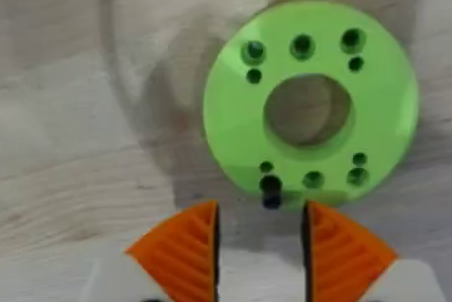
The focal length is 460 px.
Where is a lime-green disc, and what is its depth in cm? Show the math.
Pixel: (311, 36)
Edges: (204, 103), (417, 103)
Size in pixels = 417 - 204 = 213 px
Real size: about 8.6 cm
Distance = focal length * real size / size in pixels = 460 * 8.6 / 213 = 18.6 cm
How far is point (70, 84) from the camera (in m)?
0.212
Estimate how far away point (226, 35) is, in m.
0.196
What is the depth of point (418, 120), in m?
0.206
